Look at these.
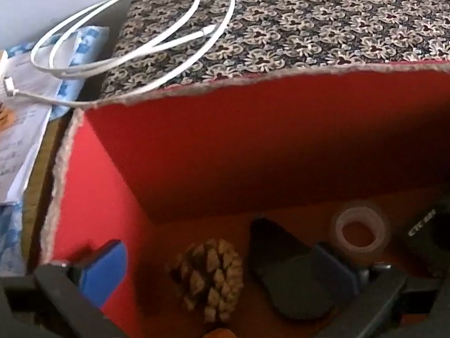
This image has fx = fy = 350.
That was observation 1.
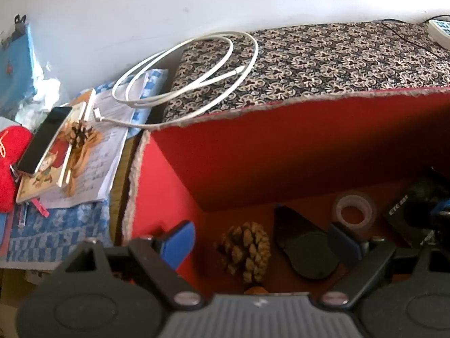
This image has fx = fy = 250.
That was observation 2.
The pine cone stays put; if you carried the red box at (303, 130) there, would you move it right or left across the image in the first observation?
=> left
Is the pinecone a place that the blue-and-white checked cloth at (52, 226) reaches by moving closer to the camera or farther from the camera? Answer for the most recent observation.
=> closer
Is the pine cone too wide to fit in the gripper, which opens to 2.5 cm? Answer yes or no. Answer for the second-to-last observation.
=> yes
